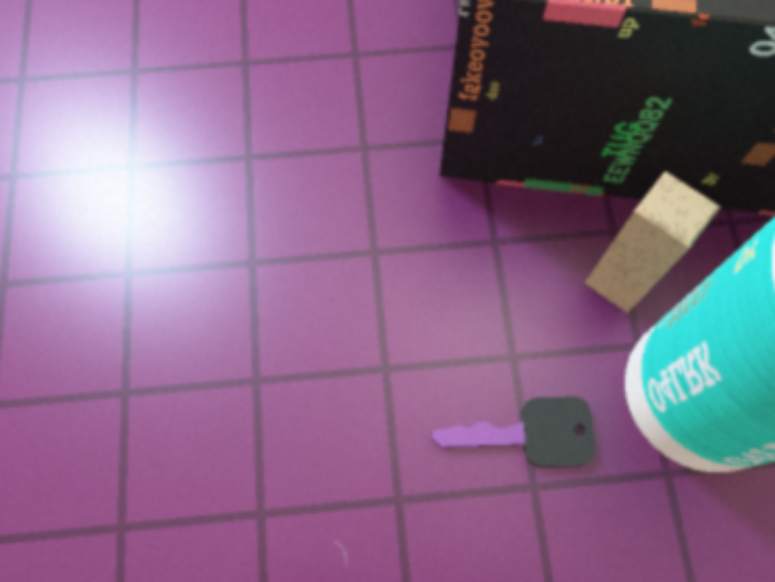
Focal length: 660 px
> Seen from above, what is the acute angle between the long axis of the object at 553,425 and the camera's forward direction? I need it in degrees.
89
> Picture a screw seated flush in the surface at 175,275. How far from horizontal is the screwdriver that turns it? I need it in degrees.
90
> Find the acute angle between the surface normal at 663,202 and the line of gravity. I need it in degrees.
0
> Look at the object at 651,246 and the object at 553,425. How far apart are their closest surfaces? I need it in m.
0.037
